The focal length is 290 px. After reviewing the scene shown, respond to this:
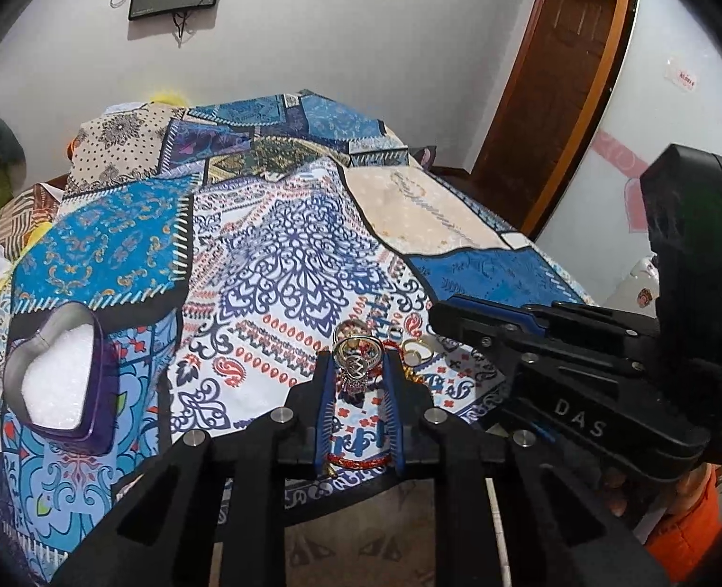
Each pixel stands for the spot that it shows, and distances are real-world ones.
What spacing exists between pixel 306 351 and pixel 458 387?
0.263ft

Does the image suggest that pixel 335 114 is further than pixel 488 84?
No

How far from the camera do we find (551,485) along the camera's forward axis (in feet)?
0.161

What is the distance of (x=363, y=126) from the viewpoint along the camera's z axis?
65.3 centimetres

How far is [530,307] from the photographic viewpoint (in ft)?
0.456

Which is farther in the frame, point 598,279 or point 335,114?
point 598,279

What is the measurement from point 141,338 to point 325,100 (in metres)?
0.757

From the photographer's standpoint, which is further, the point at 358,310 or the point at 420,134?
the point at 420,134

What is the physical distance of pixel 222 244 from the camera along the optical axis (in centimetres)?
21.9

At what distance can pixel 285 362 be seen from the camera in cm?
14.0

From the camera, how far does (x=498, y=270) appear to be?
23.4 centimetres

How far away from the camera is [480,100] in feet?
5.367

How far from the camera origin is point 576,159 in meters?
0.826

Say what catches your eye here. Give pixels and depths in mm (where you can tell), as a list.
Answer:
- brown door [559,89]: 1123 mm
- purple heart-shaped box [61,374]
- red cord bracelet [359,460]
- silver filigree earring [357,365]: 133 mm

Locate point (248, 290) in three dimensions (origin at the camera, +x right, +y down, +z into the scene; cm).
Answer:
(-6.4, -0.1, 15.8)

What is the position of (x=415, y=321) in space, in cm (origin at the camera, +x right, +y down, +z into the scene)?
(3.3, 1.7, 17.7)

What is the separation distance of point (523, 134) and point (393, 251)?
192.6cm

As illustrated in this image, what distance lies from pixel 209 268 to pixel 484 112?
228.2 cm
